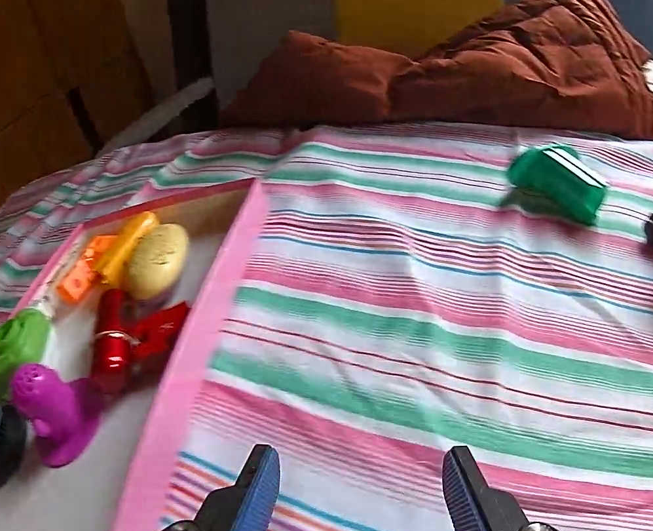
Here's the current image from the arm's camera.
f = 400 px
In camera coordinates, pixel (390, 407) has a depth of 16.0 cm.
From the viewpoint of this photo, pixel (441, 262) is 22.8 cm away.
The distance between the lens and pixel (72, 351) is 23.1 cm.
